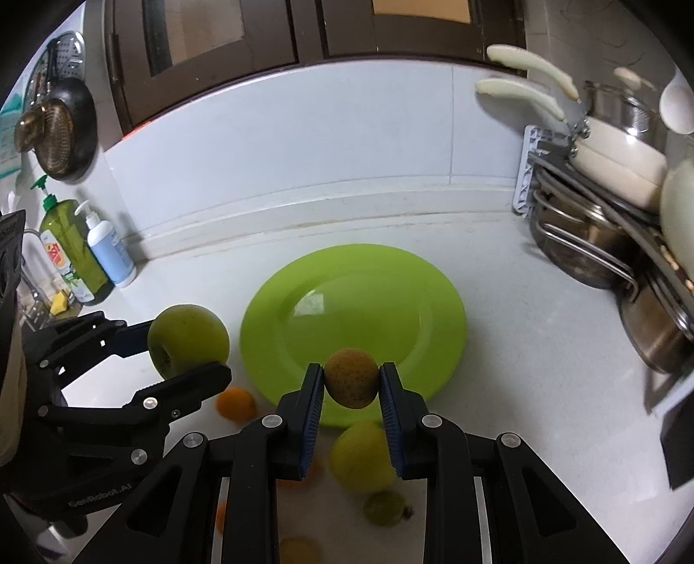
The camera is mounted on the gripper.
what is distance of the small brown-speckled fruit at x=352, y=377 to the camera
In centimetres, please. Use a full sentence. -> The camera sees the small brown-speckled fruit at x=352, y=377 at a depth of 11.2 cm.
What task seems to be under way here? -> Picking up fruit, probably to plate it
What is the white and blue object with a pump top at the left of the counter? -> It is a pump bottle, perhaps for soap or lotion.
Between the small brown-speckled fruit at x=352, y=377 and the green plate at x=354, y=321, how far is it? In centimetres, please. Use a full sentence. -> The distance of the green plate at x=354, y=321 from the small brown-speckled fruit at x=352, y=377 is about 15.4 cm.
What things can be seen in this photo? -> Fruit, a plate, pump bottles, pots and pans, strainers, cupboards, gripper arms
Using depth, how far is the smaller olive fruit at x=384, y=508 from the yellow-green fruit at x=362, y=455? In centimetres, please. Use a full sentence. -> Going straight from the smaller olive fruit at x=384, y=508 to the yellow-green fruit at x=362, y=455 covers 4.3 cm.
